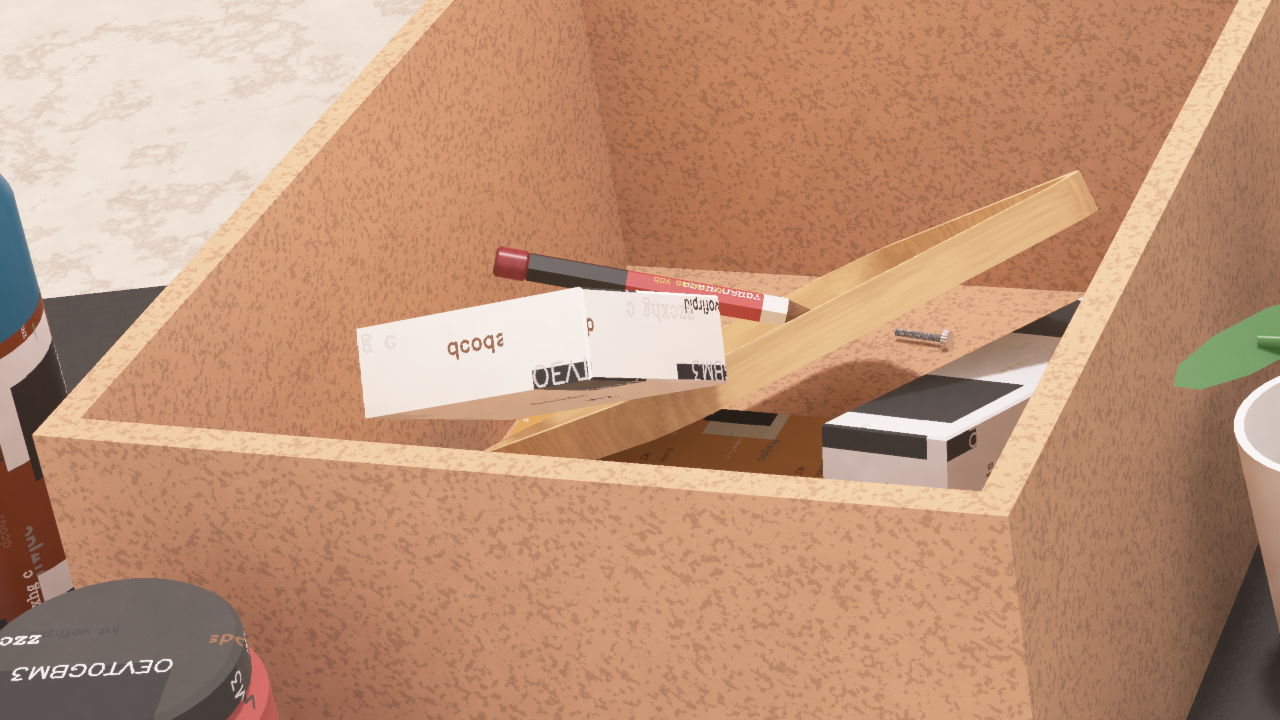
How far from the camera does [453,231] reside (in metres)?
1.324

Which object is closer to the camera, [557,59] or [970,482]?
[970,482]

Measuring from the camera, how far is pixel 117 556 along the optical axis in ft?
3.629

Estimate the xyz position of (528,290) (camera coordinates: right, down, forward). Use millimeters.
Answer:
(-42, -26, 1387)

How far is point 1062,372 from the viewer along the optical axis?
103.5cm

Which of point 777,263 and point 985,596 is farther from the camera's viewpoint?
point 777,263

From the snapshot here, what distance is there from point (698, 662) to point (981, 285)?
40.7 cm

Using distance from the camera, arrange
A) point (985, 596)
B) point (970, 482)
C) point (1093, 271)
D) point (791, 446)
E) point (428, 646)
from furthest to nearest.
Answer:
1. point (1093, 271)
2. point (791, 446)
3. point (970, 482)
4. point (428, 646)
5. point (985, 596)

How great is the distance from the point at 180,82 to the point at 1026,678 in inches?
95.83

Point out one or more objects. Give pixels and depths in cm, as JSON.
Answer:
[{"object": "pencil", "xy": [623, 279], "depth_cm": 126.6}, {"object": "bolt", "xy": [942, 338], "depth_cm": 137.8}]

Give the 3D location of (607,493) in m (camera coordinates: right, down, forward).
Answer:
(-0.009, 0.037, 1.023)

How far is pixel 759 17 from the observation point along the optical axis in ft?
4.560

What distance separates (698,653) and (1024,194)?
0.278 metres

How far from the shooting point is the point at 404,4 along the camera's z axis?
3430 millimetres

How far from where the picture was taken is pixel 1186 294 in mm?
1137

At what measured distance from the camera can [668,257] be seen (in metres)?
1.465

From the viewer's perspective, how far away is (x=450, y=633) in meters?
1.073

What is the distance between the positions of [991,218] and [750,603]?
0.219m
